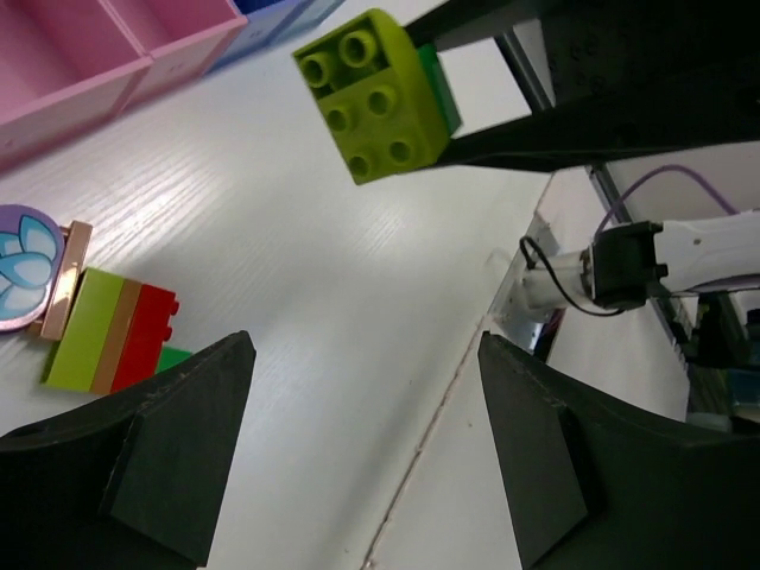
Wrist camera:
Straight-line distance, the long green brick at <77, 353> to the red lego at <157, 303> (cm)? I'd say 4.7 centimeters.
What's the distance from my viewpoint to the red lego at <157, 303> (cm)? The camera is 26.6 centimeters from the red lego at <157, 303>.
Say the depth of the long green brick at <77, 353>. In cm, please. About 23.5 centimeters.
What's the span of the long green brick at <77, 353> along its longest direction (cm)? close to 6.2 centimeters
